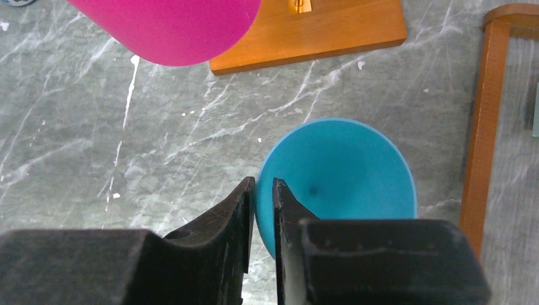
What left-right shift would put the TCP in line with the pink balloon in inches? Answer in a sentence.
Answer: With respect to the gripper tips, the lateral displacement of the pink balloon is 1.3 inches to the left.
Compute the distance along the gripper's forward axis from the finger tips to the pink balloon. I need it in inches. Answer in a sentence.
Answer: The pink balloon lies ahead of the gripper tips, along the gripper axis, by 1.0 inches.
